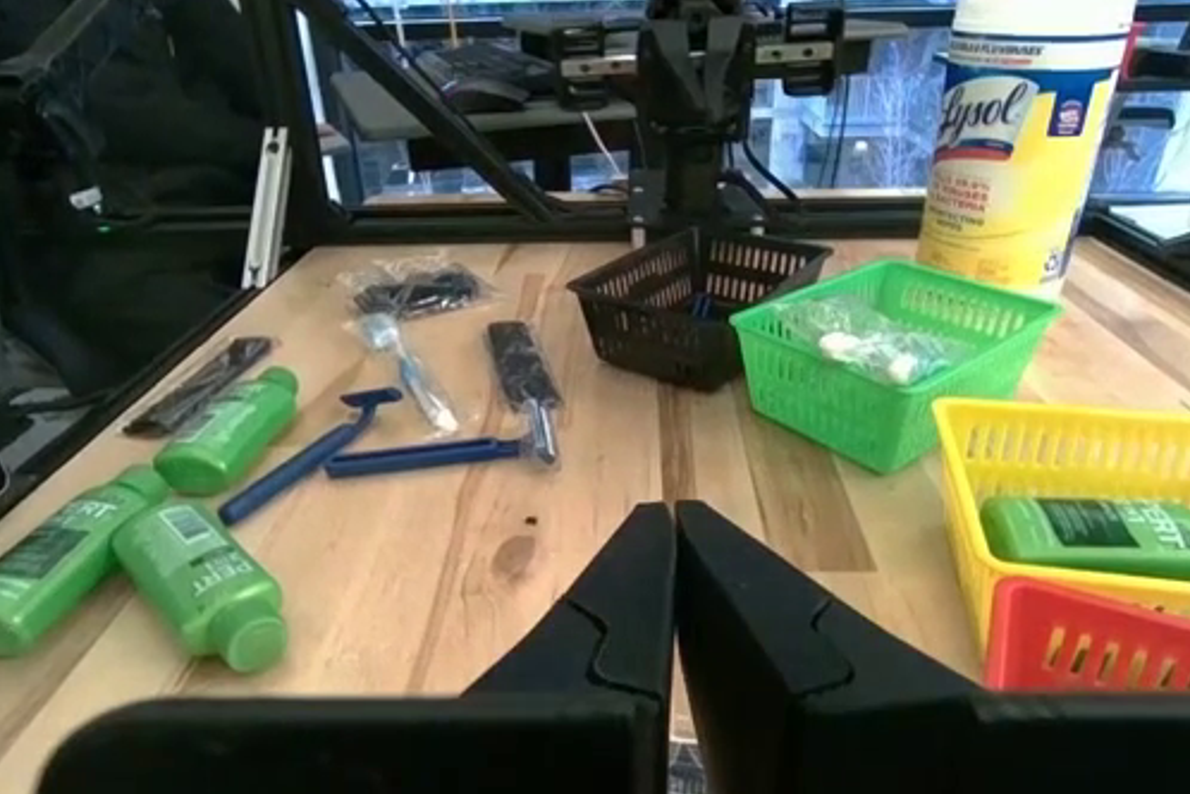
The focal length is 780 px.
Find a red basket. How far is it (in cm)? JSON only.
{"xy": [1078, 642], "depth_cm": 22.9}
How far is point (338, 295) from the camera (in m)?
0.613
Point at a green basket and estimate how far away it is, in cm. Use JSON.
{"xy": [866, 417], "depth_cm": 36.5}
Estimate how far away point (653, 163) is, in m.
0.726
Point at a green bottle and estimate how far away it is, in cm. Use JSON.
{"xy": [15, 599], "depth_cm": 28.5}
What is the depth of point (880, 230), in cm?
73.8
